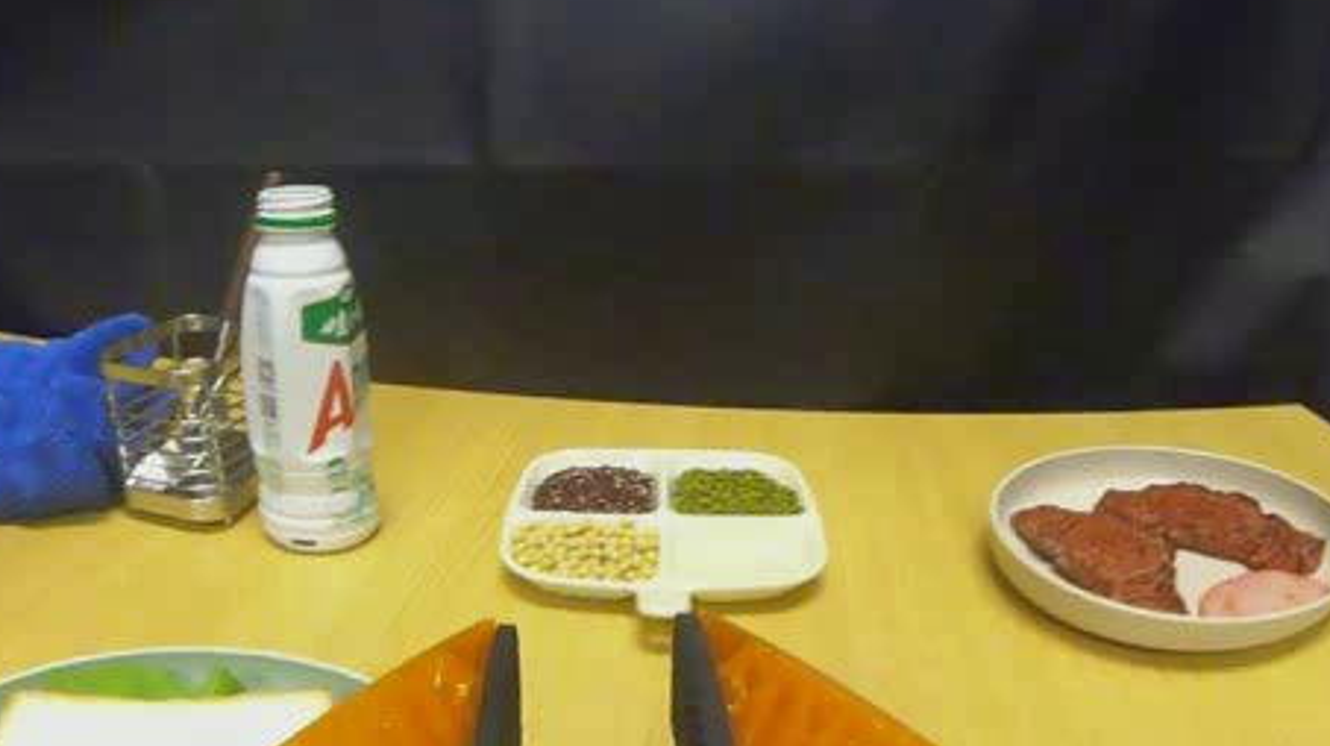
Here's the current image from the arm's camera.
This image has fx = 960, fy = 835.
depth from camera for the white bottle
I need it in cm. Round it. 43 centimetres, roughly.
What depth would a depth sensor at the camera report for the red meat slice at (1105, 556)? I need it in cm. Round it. Maybe 40 centimetres.
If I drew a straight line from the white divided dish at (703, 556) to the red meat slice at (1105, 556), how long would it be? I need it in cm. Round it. Around 20 centimetres.
